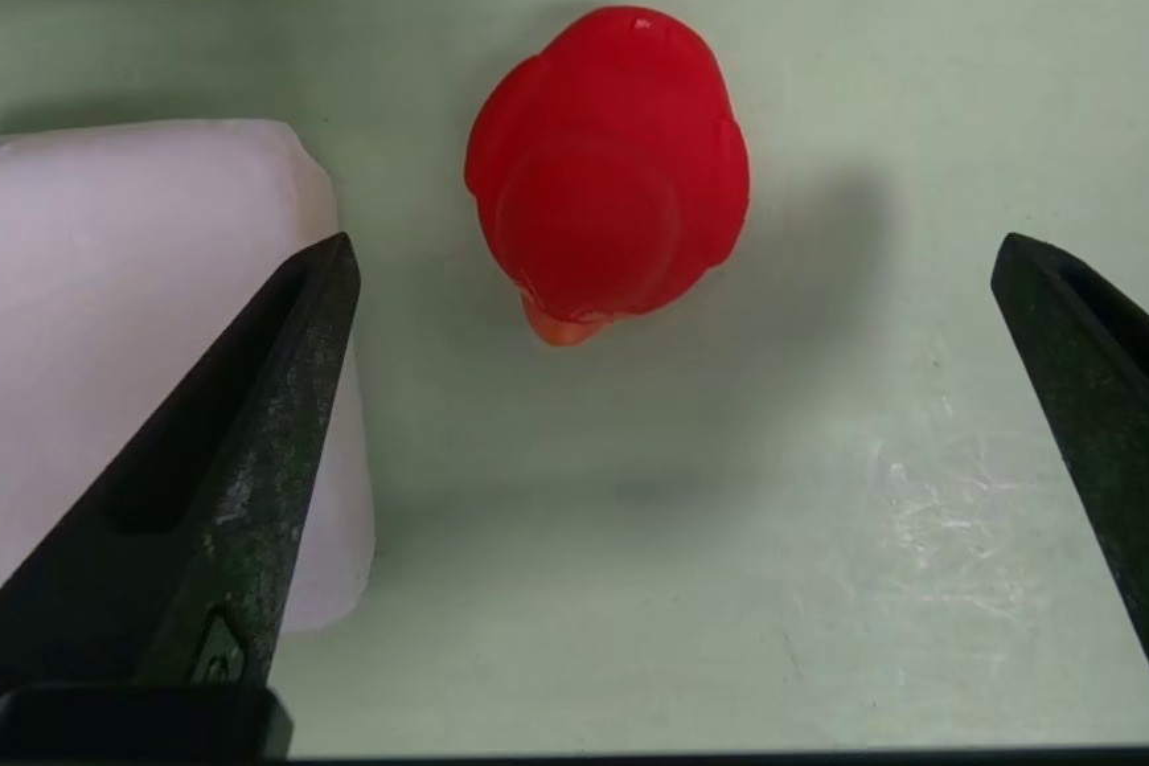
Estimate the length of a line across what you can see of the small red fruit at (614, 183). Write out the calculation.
Real span ≈ 4.6 cm
Edge pixels: (555, 39), (664, 305)
Span in pixels = √((664 − 555)² + (305 − 39)²) = 287 px
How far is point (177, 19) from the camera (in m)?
0.16
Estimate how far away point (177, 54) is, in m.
0.16
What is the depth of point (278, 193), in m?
0.13
